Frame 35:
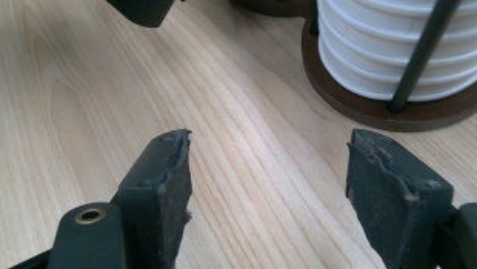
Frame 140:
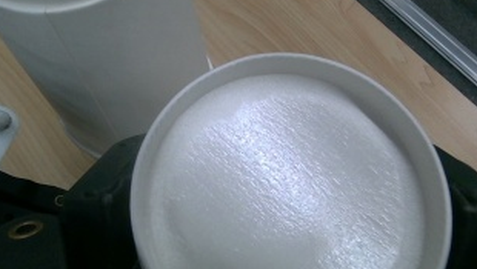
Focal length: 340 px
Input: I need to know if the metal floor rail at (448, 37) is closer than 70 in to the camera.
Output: yes
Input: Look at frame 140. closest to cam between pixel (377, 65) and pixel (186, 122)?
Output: Comparing pixel (377, 65) with pixel (186, 122), the nearer to the camera is pixel (186, 122).
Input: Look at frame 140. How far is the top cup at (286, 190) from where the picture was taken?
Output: The image puts the top cup at (286, 190) at a depth of 2.9 in.
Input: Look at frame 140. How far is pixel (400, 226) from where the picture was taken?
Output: The estimated depth of pixel (400, 226) from the camera is 2.8 in.
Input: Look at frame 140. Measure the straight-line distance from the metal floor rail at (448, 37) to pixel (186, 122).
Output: A string stretched from the metal floor rail at (448, 37) to pixel (186, 122) would measure 54.9 in.
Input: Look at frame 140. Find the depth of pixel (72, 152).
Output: Pixel (72, 152) appears at a camera distance of 12.6 in.
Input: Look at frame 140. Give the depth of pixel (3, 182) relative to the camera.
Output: The camera sees pixel (3, 182) at a depth of 5.2 in.
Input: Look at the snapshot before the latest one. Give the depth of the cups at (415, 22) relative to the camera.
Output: The depth at the cups at (415, 22) is 4.7 in.
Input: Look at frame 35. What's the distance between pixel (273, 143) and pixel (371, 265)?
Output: The direct distance between pixel (273, 143) and pixel (371, 265) works out to 3.0 in.
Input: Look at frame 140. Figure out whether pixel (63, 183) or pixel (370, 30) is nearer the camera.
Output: Of pixel (370, 30) and pixel (63, 183), the shallower in depth is pixel (63, 183).
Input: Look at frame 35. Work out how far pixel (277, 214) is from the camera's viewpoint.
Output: Relative to the camera, pixel (277, 214) sits at a depth of 6.6 in.
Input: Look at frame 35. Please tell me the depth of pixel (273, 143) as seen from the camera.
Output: Along the camera's viewing axis, pixel (273, 143) is 7.2 in out.
